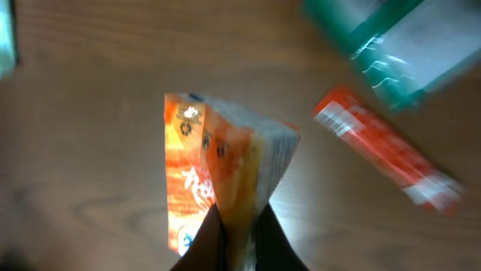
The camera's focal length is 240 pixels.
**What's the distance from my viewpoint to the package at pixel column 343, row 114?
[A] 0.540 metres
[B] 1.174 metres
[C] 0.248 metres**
C

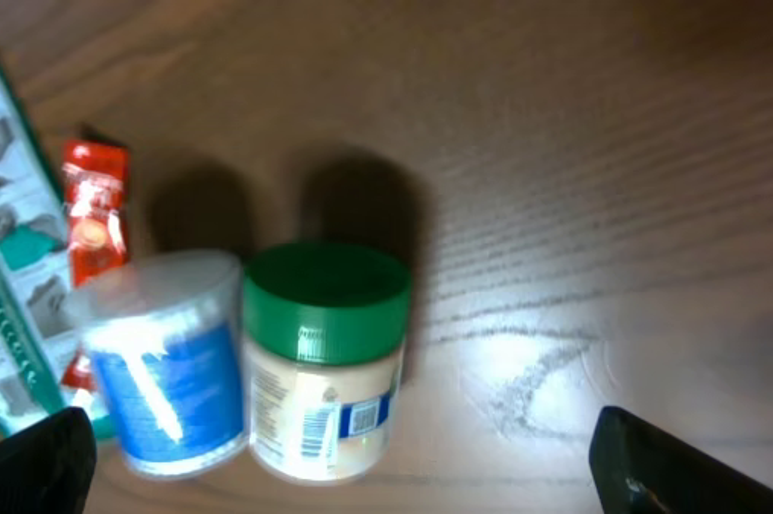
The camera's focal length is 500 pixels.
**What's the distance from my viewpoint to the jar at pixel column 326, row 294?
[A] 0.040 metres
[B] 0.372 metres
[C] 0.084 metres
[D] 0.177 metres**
D

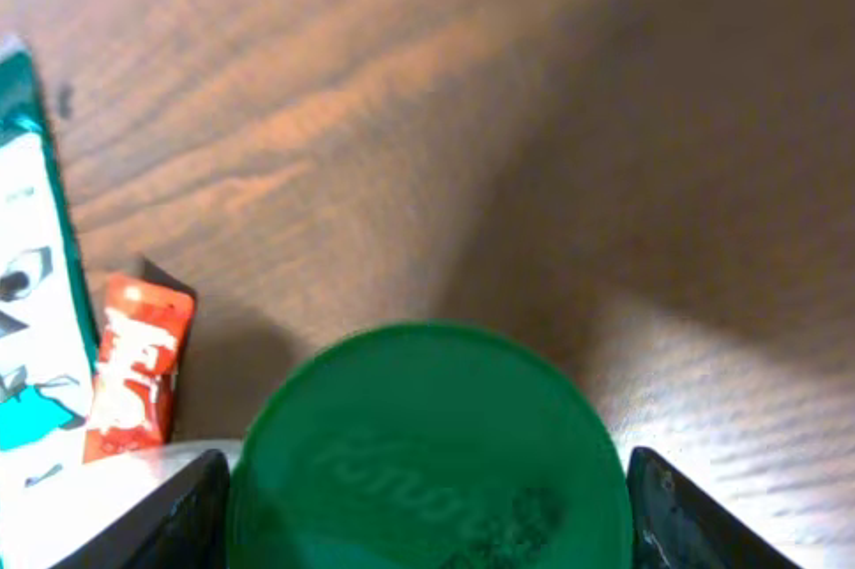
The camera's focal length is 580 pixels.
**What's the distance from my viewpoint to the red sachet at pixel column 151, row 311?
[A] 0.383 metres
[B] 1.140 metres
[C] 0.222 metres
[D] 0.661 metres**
C

